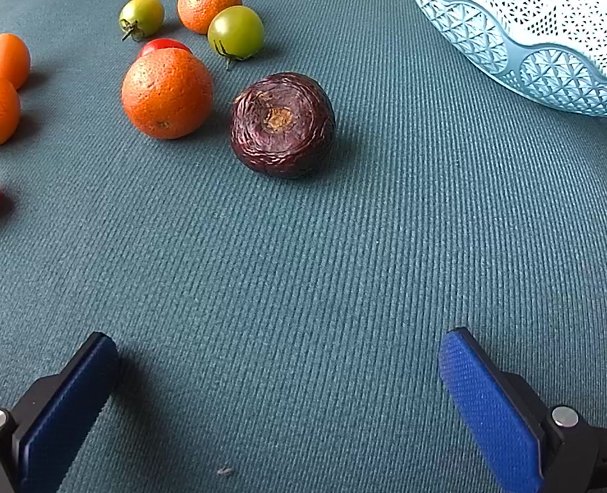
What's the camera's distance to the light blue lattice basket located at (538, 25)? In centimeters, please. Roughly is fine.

Roughly 23cm from the viewpoint.

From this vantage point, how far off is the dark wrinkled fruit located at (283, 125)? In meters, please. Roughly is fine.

Maybe 0.14m.

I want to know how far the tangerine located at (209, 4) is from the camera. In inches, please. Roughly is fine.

Approximately 8in.

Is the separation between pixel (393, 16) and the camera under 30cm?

Yes

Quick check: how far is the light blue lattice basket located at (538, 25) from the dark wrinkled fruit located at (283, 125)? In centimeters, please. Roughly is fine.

Roughly 26cm.

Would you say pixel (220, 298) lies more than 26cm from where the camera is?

No

